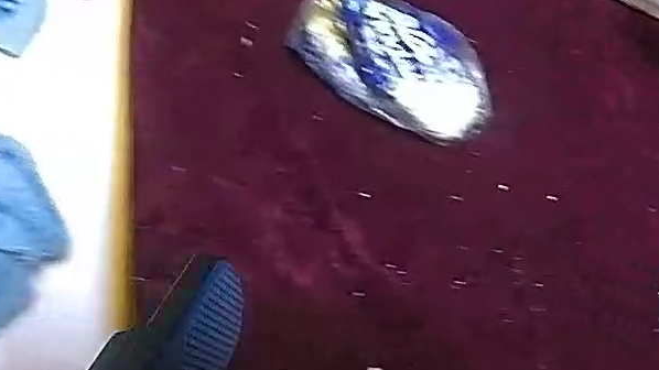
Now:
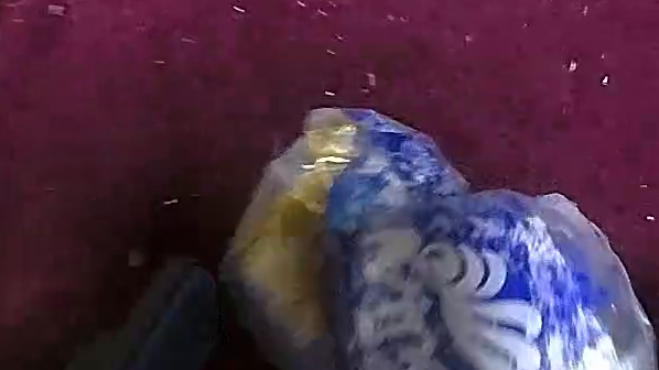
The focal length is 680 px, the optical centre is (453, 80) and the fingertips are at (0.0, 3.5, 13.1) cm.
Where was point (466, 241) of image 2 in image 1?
[405, 8]
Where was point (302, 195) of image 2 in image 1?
[332, 6]
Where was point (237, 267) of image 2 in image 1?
[302, 31]
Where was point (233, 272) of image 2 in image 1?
[297, 36]
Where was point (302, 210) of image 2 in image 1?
[328, 10]
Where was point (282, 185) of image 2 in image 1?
[314, 4]
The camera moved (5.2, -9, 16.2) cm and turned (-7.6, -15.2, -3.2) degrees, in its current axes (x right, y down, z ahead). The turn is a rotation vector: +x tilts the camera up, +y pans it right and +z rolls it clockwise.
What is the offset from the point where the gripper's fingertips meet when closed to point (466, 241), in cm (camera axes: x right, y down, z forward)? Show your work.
In image 1: (405, 8)
Lens distortion: small
With the camera's turn undone = (405, 8) rotated by (7.6, 15.2, 3.2) degrees = (595, -85)
Parallax in y = -85 − 241 = -326 px
Pixels from centre = -85 − 80 = -165 px
Depth = (focal length × move down − pixels from centre × move ahead) / parallax = (680 × (-9) − (-165) × 16.2) / (-326) = (-6120 − (-2673)) / (-326) = -3447 / (-326) = 10.6 cm
Right of the camera = (x − centre x) × depth / focal length = (466 − 453) × 10.6 / 680 = 0.2 cm
Down from the camera = (y − centre y) × depth / focal length = (241 − 80) × 10.6 / 680 = 2.5 cm
Offset = (right, down, depth) − fingertips = (0.2, 2.5, 10.6) − (0.0, 3.5, 13.1) = (0.2, -1.0, -2.5) cm
Would closing now pinch that exact spot? maybe
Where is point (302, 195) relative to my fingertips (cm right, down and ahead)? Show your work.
In image 1: (332, 6)
Lens distortion: small
With the camera's turn undone = (332, 6) rotated by (7.6, 15.2, 3.2) degrees = (520, -88)
Parallax in y = -88 − 195 = -283 px
Pixels from centre = -88 − 80 = -168 px
Depth = (focal length × move down − pixels from centre × move ahead) / parallax = (680 × (-9) − (-168) × 16.2) / (-283) = (-6120 − (-2721.6)) / (-283) = -3398.4 / (-283) = 12.0 cm
Right of the camera = (x − centre x) × depth / focal length = (302 − 453) × 12.0 / 680 = -2.7 cm
Down from the camera = (y − centre y) × depth / focal length = (195 − 80) × 12.0 / 680 = 2.0 cm
Offset = (right, down, depth) − fingertips = (-2.7, 2.0, 12.0) − (0.0, 3.5, 13.1) = (-2.7, -1.5, -1.1) cm
Would closing now pinch that exact spot? maybe
